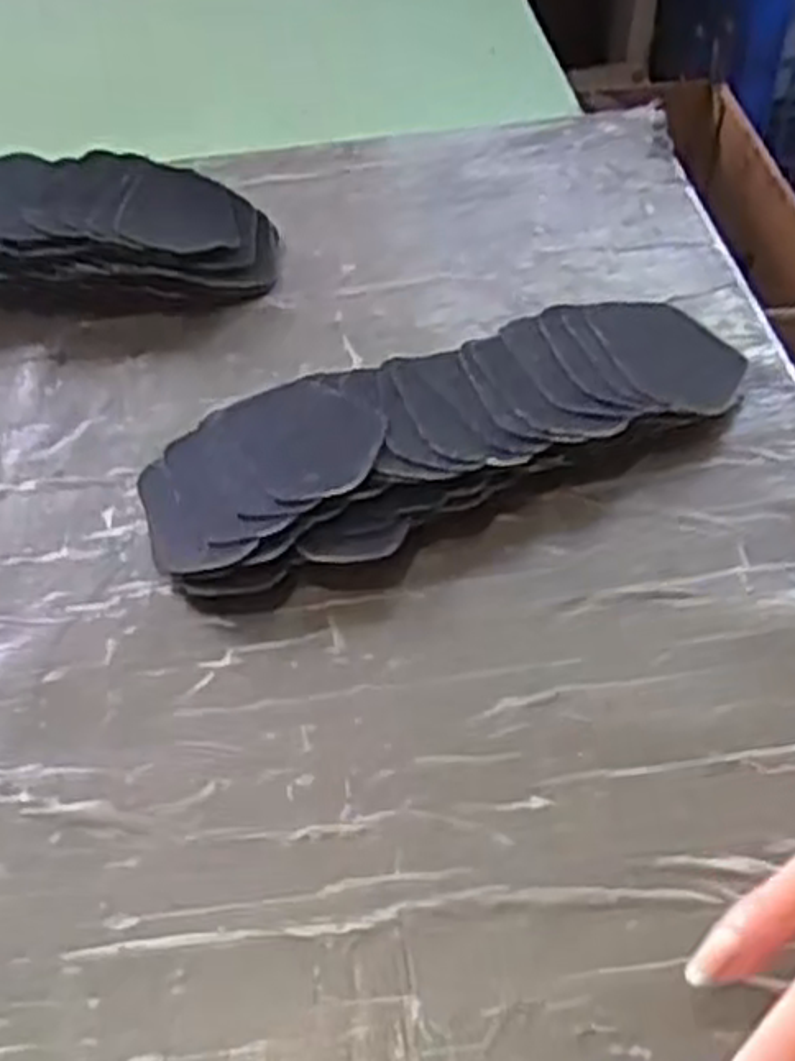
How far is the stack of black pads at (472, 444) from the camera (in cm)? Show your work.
Opposite edges: (146, 524), (745, 355)
Real size ~ 22.6 cm
Size in pixels = sqrt((745 - 146)**2 + (524 - 355)**2) = 622 px
Focal length ~ 1160 px
Depth = focal length * real size / size in pixels = 1160 * 22.6 / 622 = 42.1 cm
